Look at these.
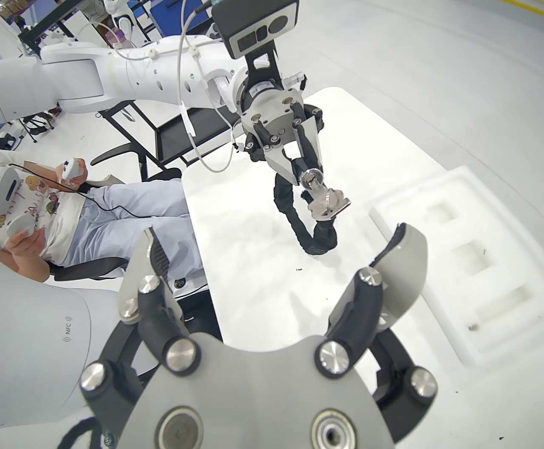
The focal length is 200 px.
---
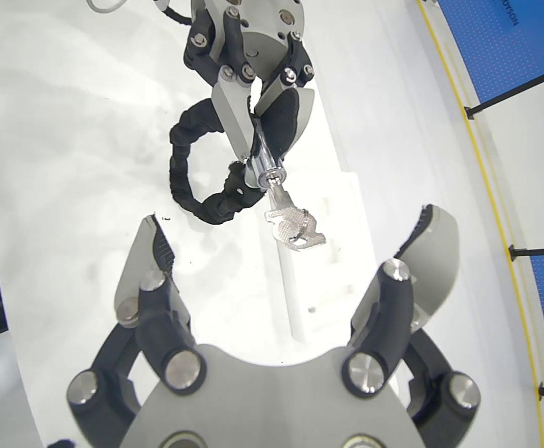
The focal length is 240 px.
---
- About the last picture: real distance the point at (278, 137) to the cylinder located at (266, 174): 0.030 metres
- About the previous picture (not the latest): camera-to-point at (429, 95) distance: 1.271 metres
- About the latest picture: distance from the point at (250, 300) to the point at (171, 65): 0.443 metres
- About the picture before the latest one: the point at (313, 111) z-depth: 0.216 metres
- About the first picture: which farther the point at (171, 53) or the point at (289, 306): The point at (289, 306)
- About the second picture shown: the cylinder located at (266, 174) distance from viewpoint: 0.149 metres
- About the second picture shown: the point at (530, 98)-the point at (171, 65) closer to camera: The point at (171, 65)
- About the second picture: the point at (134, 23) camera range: 0.394 metres
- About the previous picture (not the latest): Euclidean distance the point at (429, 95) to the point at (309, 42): 1.355 metres
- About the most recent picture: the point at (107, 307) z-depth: 0.348 metres
